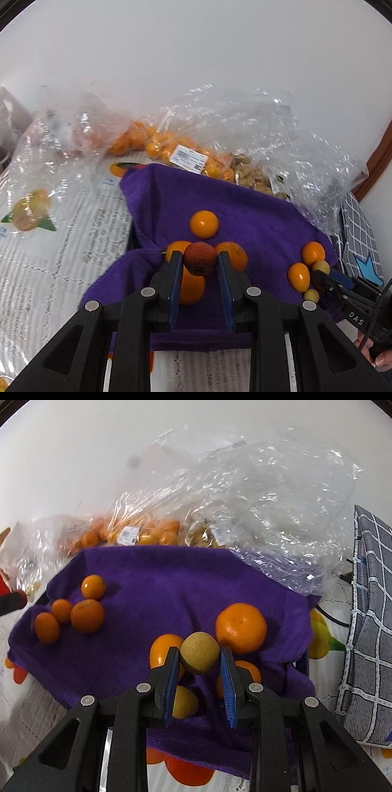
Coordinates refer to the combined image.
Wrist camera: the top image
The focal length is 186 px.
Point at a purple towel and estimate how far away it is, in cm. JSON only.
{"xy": [248, 217], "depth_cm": 29.1}
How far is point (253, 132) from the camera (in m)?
0.342
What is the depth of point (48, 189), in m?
0.181
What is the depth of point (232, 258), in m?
0.188
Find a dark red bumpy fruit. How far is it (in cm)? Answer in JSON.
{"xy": [199, 259], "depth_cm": 11.9}
